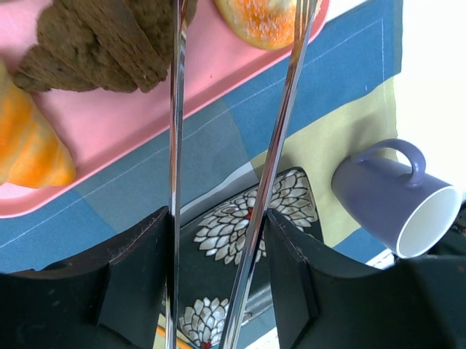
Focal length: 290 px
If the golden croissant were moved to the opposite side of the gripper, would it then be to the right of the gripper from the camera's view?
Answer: yes
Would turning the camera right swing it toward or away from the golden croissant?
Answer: away from
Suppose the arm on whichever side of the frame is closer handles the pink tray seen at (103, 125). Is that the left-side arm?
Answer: yes
